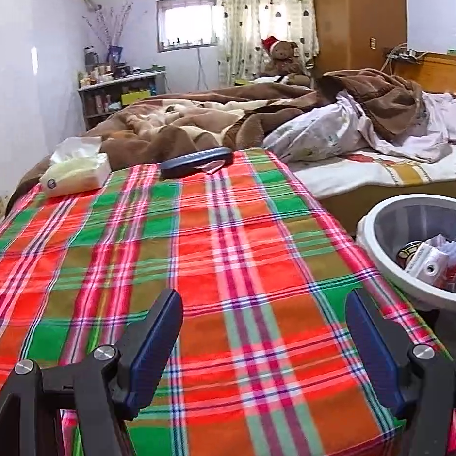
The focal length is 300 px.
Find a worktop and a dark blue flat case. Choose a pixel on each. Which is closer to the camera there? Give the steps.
Worktop: at (182, 263), depth ≈ 32.1 cm
Dark blue flat case: at (196, 161), depth ≈ 54.7 cm
Depths: 32.1 < 54.7
Closer: worktop
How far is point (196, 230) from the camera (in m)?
0.379
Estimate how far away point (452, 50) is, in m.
1.472
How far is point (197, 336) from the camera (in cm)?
23.4
